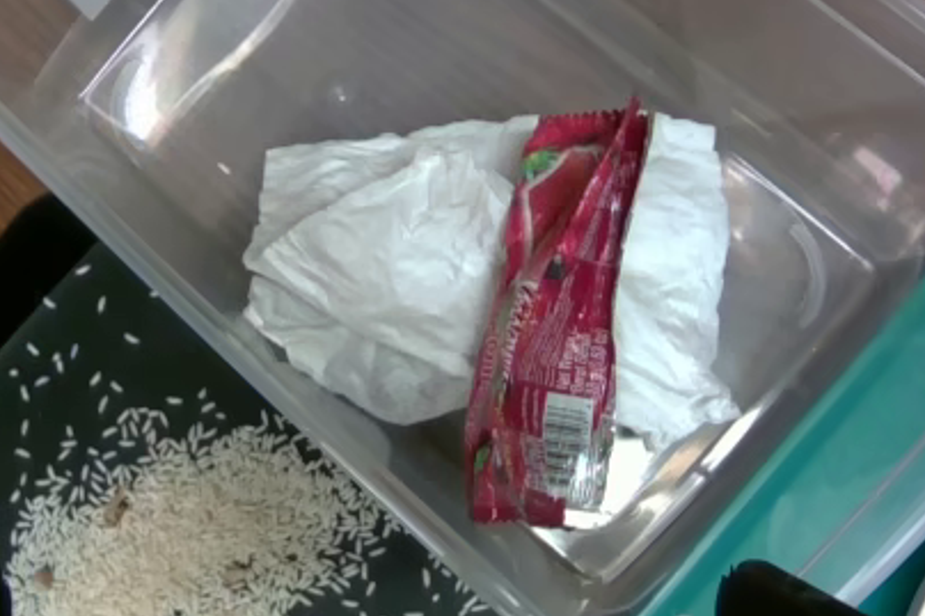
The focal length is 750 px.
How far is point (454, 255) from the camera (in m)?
0.240
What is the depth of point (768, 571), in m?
0.088
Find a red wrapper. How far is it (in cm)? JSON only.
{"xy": [539, 408], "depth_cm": 24.0}
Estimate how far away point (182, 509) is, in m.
0.300
